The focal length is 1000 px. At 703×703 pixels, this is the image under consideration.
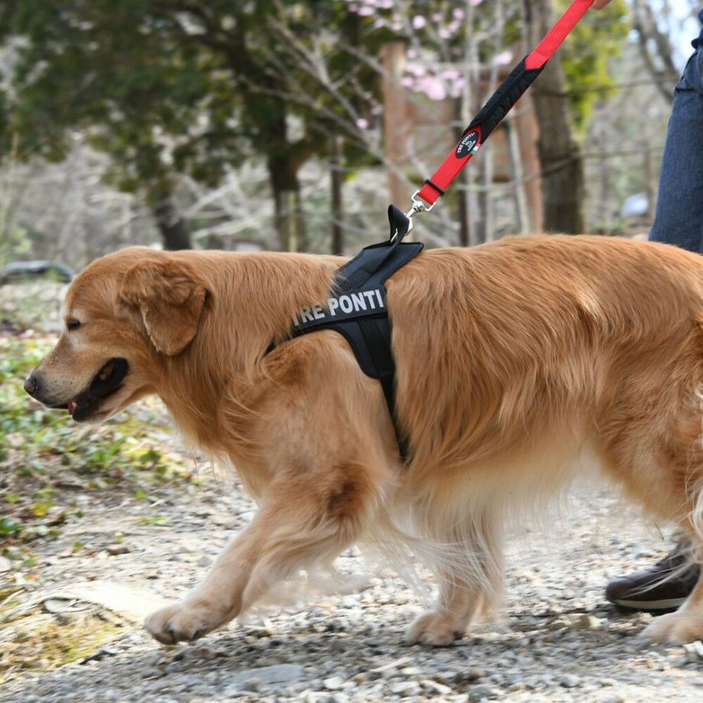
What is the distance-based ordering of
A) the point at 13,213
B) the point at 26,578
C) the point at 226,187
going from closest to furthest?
the point at 26,578, the point at 13,213, the point at 226,187

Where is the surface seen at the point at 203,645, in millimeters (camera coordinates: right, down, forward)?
(-520, 1034, 3512)

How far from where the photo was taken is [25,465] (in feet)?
17.4

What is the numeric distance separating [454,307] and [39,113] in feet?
37.6

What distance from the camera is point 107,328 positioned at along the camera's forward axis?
3.54 meters

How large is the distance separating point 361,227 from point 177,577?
1508 centimetres

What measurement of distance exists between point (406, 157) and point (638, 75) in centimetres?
1105

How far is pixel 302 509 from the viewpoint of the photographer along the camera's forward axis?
3.19m

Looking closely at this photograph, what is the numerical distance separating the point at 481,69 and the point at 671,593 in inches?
383

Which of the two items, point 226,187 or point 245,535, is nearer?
point 245,535

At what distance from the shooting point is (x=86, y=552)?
4.62 metres

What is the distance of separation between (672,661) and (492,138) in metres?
10.5

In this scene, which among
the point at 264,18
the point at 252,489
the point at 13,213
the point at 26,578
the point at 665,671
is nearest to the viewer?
the point at 665,671

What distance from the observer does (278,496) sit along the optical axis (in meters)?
3.24

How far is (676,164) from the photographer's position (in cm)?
376

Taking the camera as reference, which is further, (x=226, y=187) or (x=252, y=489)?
(x=226, y=187)

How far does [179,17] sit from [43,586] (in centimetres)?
1103

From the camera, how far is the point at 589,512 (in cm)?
479

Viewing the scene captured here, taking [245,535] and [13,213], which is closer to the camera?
[245,535]

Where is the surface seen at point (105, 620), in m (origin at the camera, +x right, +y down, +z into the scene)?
(-0.94, 1.03, 3.82)

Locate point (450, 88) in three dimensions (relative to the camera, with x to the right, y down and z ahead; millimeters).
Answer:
(1151, -3063, 11609)

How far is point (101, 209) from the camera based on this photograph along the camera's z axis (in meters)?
22.4

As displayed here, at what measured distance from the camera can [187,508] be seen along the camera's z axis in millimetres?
5289
